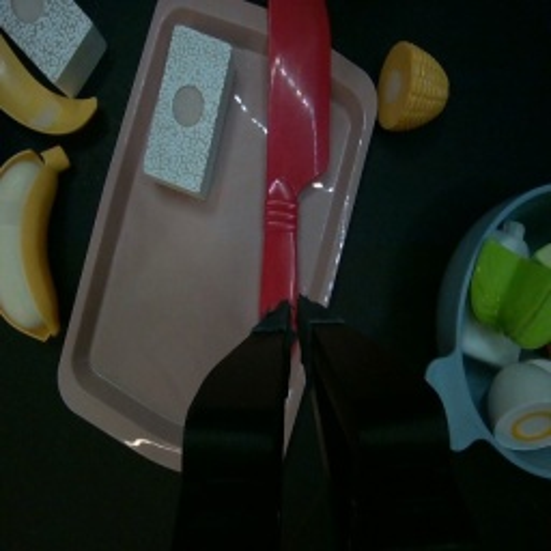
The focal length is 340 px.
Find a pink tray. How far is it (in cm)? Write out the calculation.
Pixel: (130, 323)
Edge pixels: (100, 208), (259, 247)
Size in pixels = √((259 − 100)² + (247 − 208)²) = 164 px
Real size ≈ 10.2 cm
Distance = focal length × real size ÷ size in pixels = 340 × 10.2 ÷ 164 = 21.1 cm
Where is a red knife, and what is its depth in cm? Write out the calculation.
Pixel: (287, 130)
Edge pixels: (267, 157), (327, 159)
Size in pixels = √((327 − 267)² + (159 − 157)²) = 60 px
Real size ≈ 3.8 cm
Distance = focal length × real size ÷ size in pixels = 340 × 3.8 ÷ 60 = 21.5 cm
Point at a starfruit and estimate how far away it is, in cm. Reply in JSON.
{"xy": [500, 280], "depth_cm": 17.3}
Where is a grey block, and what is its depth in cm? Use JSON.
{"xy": [199, 104], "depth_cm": 20.1}
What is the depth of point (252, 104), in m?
0.222
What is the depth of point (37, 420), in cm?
22.0
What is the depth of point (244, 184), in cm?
22.2
